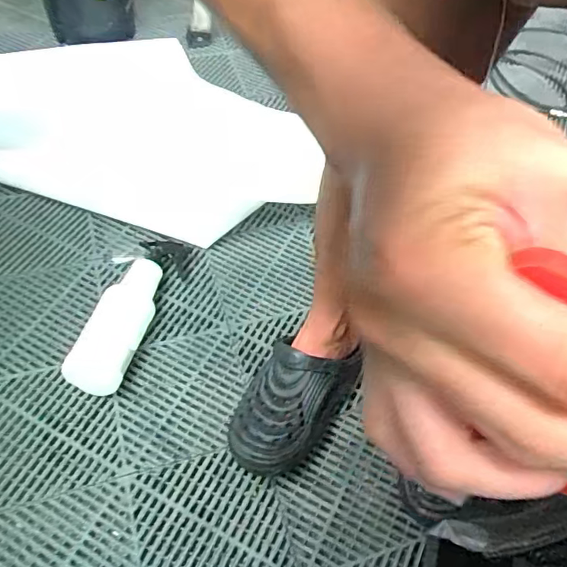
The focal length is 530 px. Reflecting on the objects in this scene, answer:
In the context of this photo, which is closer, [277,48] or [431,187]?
[431,187]

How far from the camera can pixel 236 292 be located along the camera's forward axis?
946mm

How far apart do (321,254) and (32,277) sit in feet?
1.881

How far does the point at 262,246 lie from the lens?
3.302ft

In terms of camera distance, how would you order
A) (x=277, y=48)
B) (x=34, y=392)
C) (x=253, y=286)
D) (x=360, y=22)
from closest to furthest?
(x=360, y=22), (x=277, y=48), (x=34, y=392), (x=253, y=286)

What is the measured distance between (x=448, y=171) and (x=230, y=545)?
69.9 centimetres

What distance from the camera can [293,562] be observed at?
2.316 ft

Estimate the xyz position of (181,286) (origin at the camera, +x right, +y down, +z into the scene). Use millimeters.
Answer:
(-181, 5, 940)

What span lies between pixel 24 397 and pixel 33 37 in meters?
0.988

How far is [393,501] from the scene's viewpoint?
0.768 metres

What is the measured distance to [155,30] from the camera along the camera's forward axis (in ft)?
4.832

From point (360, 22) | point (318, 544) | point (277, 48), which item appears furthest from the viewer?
point (318, 544)

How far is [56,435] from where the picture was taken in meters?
0.789

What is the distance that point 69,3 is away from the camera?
1144 mm

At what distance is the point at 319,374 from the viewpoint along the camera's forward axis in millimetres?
770

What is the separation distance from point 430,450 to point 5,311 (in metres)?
0.922

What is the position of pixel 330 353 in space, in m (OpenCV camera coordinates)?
(0.069, 0.103, 0.775)

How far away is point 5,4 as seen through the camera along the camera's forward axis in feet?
4.640

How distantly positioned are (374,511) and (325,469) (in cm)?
8.9

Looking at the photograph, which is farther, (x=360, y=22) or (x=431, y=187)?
(x=360, y=22)

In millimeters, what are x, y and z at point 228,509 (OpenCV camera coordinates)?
(-77, 317, 740)

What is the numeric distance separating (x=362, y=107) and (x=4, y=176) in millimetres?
1130
